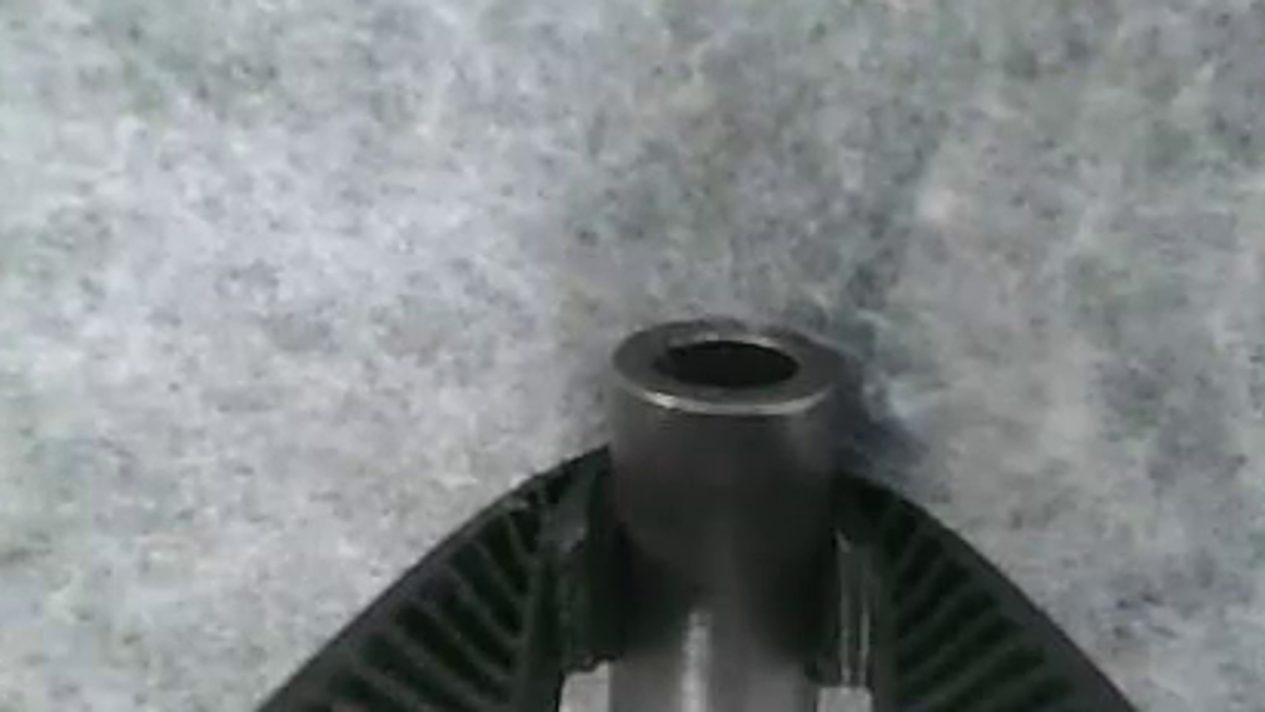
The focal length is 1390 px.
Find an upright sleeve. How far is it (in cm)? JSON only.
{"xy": [720, 609], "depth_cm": 11.1}
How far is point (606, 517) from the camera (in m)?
0.12
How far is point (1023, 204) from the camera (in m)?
0.12
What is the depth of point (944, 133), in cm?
11.5
